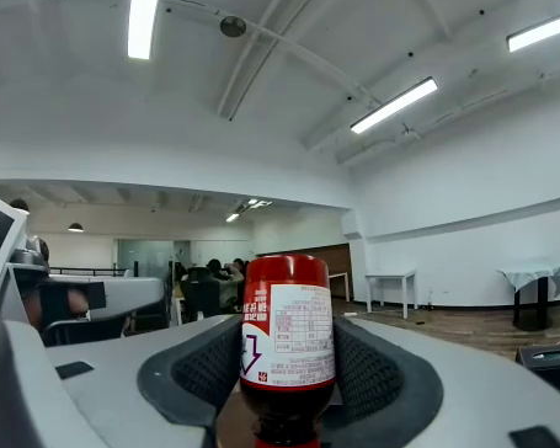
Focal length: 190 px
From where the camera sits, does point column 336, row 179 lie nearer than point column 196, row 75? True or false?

False.

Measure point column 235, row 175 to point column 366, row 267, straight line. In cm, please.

343 cm.

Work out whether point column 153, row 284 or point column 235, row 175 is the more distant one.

Point column 235, row 175.

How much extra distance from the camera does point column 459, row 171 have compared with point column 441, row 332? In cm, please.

49 cm.

